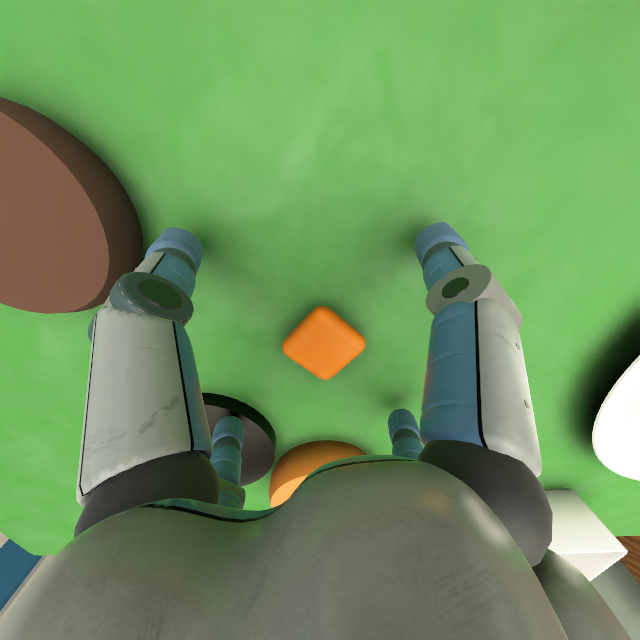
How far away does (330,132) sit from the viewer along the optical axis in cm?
11.6

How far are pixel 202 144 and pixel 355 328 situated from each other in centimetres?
13.6

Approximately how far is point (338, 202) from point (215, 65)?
79mm

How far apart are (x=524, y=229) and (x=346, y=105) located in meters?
0.122

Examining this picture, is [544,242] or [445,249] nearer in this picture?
[445,249]

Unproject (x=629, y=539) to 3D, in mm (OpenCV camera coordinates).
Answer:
(1686, 1196, 1274)

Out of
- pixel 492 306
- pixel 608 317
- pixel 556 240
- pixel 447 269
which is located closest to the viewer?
pixel 492 306

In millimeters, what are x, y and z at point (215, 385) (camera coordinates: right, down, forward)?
(-85, 53, 189)

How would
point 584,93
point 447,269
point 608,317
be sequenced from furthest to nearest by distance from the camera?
1. point 608,317
2. point 584,93
3. point 447,269

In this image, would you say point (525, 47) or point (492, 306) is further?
point (525, 47)

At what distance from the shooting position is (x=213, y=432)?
173 mm

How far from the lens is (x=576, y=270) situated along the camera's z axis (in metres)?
0.151

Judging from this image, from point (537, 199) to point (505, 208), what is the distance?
0.056 ft

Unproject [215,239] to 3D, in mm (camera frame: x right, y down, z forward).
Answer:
(-62, -47, 138)

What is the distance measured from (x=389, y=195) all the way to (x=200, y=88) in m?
0.103

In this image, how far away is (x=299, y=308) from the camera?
15.9 cm

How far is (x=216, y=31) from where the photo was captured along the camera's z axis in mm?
100

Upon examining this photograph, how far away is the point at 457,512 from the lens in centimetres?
2.6

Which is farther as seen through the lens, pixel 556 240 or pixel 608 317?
pixel 608 317

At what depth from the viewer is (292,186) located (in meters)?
0.126

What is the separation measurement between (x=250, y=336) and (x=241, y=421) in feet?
0.244

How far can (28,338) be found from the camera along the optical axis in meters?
0.166

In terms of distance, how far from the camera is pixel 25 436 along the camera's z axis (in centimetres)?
21.3
